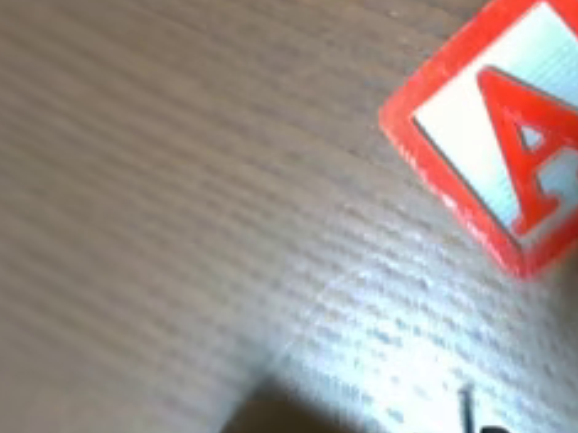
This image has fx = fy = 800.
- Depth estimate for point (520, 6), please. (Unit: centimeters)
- 9.6 centimeters
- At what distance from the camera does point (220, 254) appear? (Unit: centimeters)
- 14.9 centimeters
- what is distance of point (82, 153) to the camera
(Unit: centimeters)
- 15.8 centimeters
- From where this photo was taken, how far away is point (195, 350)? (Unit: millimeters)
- 153 millimeters
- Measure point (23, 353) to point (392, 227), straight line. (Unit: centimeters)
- 7.9 centimeters
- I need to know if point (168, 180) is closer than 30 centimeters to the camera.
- Yes
